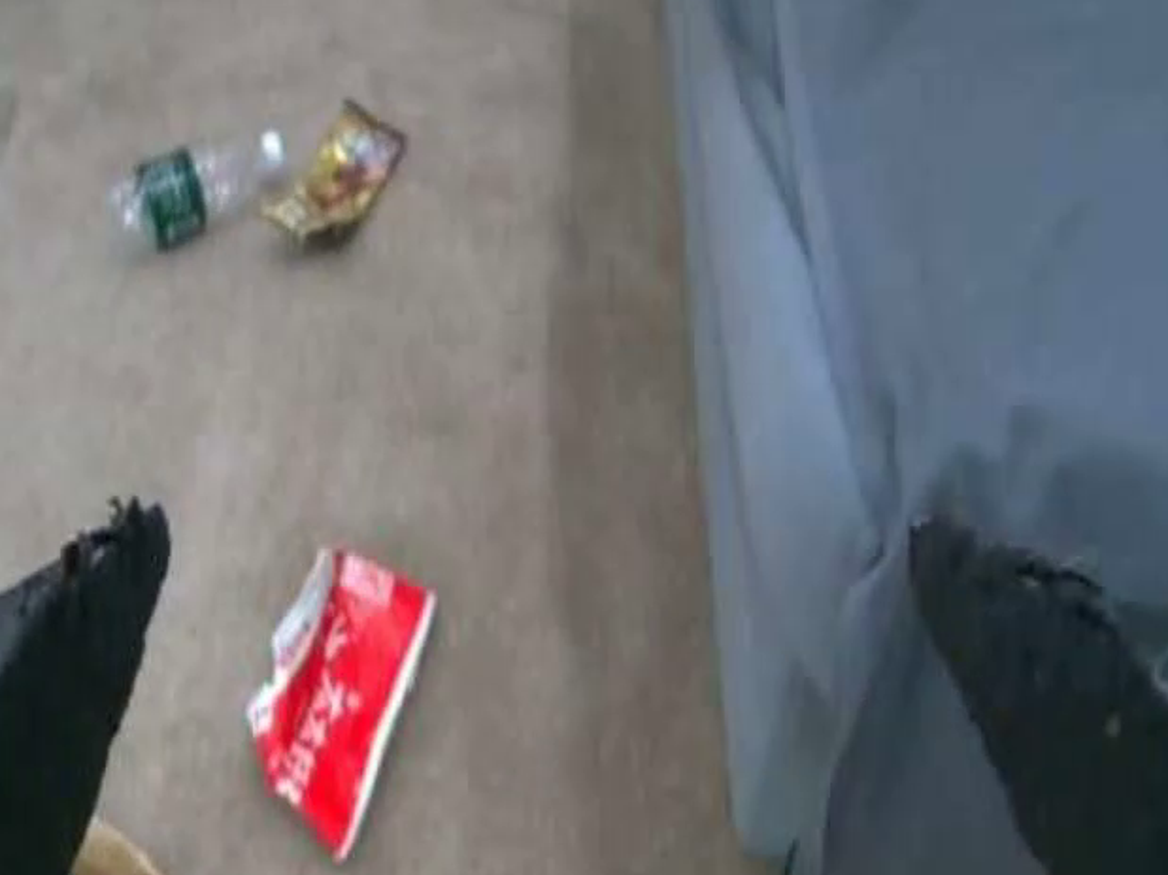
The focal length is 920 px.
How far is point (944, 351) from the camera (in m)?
0.325
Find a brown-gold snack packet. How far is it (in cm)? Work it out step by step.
Location: (338, 185)
Opposite edges: (314, 159), (370, 204)
Span in the image = √((370 − 314)² + (204 − 159)²) = 72 px
Real span ≈ 7.9 cm
Distance from the camera = focal length × real span / span in the image = 920 × 7.9 / 72 = 100.9 cm
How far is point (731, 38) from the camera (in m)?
0.498
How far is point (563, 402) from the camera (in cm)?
79.6
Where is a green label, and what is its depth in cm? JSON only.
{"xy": [168, 185], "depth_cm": 90.0}
